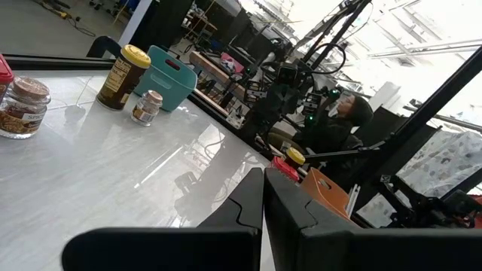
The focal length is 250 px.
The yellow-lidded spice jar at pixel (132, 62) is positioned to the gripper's left.
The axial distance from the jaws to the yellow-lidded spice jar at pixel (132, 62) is 0.323 meters.
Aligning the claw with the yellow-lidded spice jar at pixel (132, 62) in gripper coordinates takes 0.193 meters to the left and 0.035 meters up.
